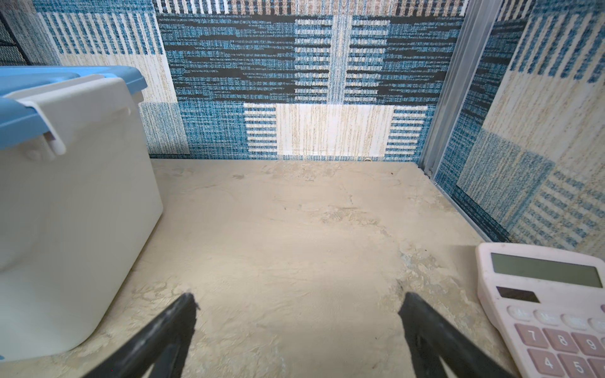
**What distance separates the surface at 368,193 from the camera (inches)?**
14.7in

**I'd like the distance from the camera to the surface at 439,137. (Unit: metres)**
0.458m

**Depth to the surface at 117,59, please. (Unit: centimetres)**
42.0cm

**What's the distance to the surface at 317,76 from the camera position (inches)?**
17.0in

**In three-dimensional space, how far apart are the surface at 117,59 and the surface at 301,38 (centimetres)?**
36.4cm

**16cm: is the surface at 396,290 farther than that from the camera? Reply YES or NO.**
YES

